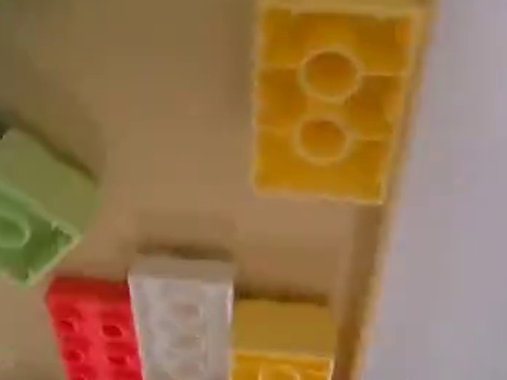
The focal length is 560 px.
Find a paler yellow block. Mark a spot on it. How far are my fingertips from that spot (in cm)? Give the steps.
Where the fingertips would meet: at (260, 347), depth ≈ 9.5 cm
Paler yellow block: at (281, 338), depth ≈ 17.3 cm
Forward = object depth - fingertip depth = 17.3 - 9.5 = 7.8 cm
Right of the fingertips ≈ 0.7 cm
Down from the fingertips ≈ 2.6 cm
Total distance = √(forward² + right² + down²) = √(7.8² + 0.7² + 2.6²) = 8.3 cm
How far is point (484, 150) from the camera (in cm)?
15.2
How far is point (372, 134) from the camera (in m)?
0.126
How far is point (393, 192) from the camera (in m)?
0.158
